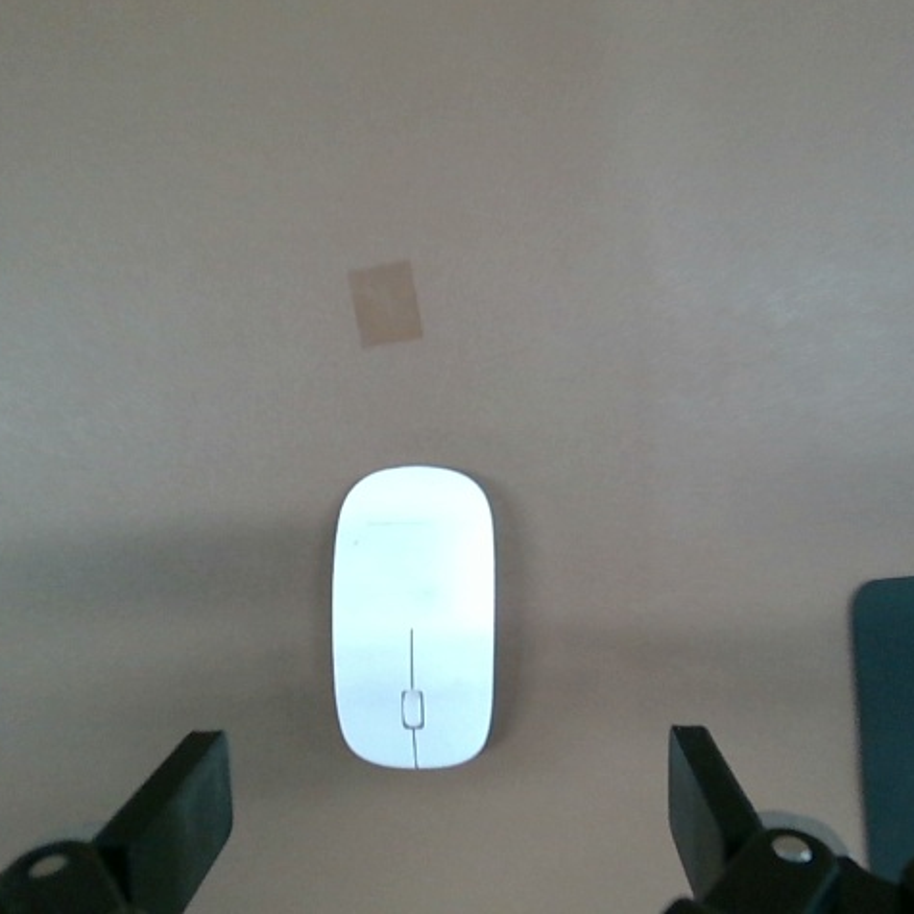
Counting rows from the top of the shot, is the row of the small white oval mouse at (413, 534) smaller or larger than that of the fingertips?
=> The row number is smaller for the small white oval mouse at (413, 534).
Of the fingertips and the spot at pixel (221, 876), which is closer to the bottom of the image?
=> The spot at pixel (221, 876) is closer to the bottom edge than the fingertips.
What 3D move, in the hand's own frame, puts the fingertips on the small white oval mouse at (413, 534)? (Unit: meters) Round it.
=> You'd move 0.02 m left, 0.03 m up and 0.11 m forward.
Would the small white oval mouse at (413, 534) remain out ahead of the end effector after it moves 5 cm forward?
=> Yes
